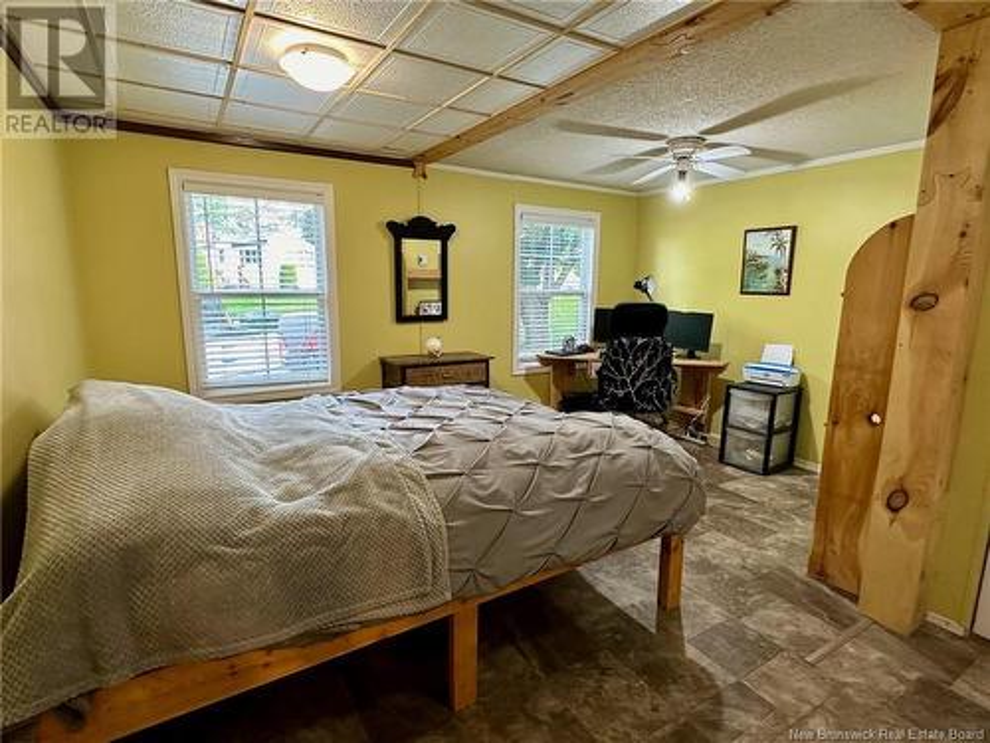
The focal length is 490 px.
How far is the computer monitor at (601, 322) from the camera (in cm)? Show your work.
Opposite edges: (603, 306), (599, 343)
Actual span: about 36.1 cm
Span in the image = sqrt((603 - 599)^2 + (343 - 306)^2) = 37 px
Distance from the camera = focal length * actual span / span in the image = 490 * 36.1 / 37 = 478.1 cm
